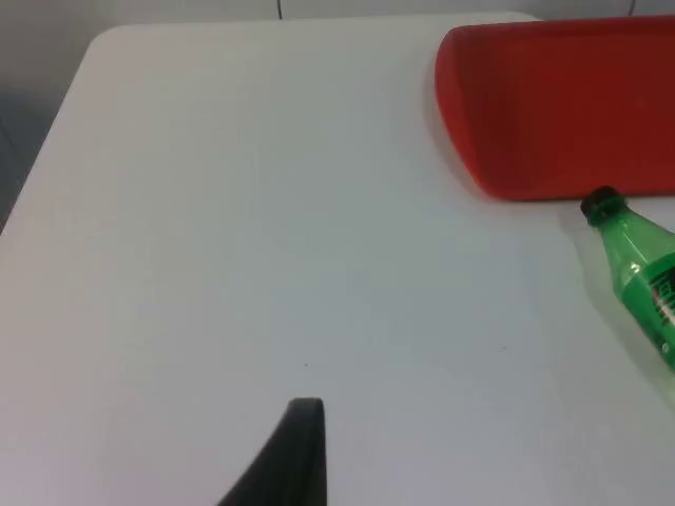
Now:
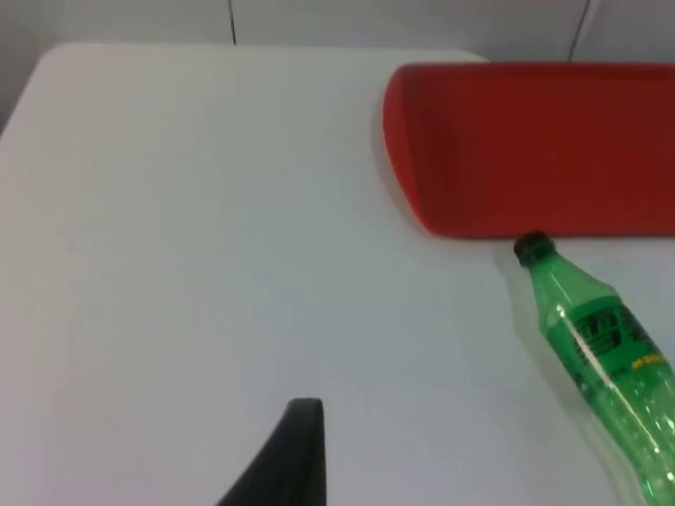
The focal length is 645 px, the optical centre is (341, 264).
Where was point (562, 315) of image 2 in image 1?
[637, 273]
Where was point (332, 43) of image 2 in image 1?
[380, 13]
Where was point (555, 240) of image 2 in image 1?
[626, 197]
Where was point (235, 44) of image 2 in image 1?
[281, 19]
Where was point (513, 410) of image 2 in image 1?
[586, 375]
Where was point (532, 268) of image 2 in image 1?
[601, 227]
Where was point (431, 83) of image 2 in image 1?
[485, 46]
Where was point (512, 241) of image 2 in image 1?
[578, 200]
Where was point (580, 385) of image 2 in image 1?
[661, 346]
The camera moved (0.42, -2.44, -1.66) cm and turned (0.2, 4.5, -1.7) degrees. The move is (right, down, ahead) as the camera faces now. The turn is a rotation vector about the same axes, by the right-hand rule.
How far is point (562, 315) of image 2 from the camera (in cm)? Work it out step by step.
Match in image 1: (637, 273)
Lens distortion: small
With the camera's turn undone = (637, 273) rotated by (-0.2, -4.5, 1.7) degrees = (577, 283)
Disparity in y = 283 - 315 = -32 px
Pixels from centre = 283 - 264 = 19 px
Depth = (focal length * move down - pixels from centre * move ahead) / disparity = (645 * (-2.44) - 19 * (-1.66)) / (-32) = (-1573.8 - (-31.54)) / (-32) = -1542.26 / (-32) = 48.2 cm
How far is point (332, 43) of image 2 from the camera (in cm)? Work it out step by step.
Match in image 1: (380, 13)
Lens distortion: small
With the camera's turn undone = (380, 13) rotated by (-0.2, -4.5, 1.7) degrees = (337, 17)
Disparity in y = 17 - 43 = -26 px
Pixels from centre = 17 - 264 = -247 px
Depth = (focal length * move down - pixels from centre * move ahead) / disparity = (645 * (-2.44) - (-247) * (-1.66)) / (-26) = (-1573.8 - 410.02) / (-26) = -1983.82 / (-26) = 76.3 cm
